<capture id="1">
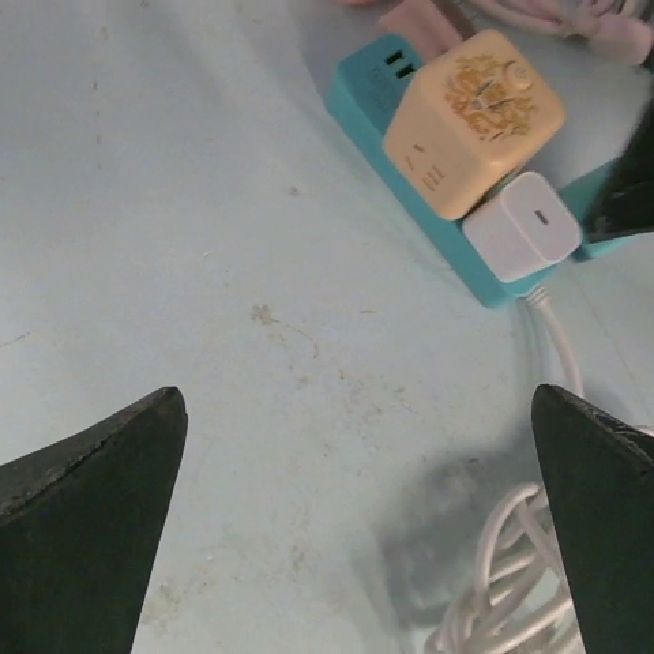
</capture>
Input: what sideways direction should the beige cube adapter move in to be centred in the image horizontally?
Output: left
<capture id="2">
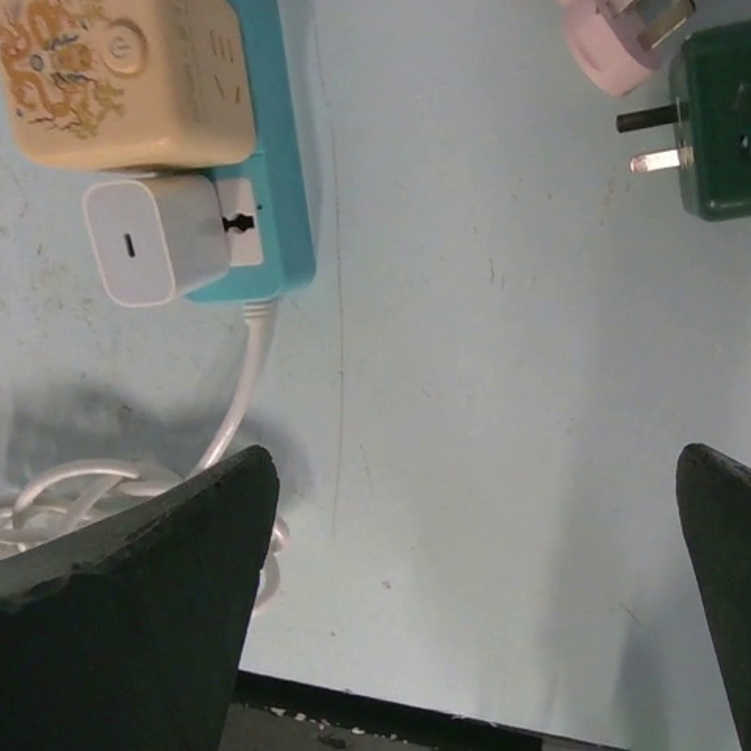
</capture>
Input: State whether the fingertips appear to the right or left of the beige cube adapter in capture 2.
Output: right
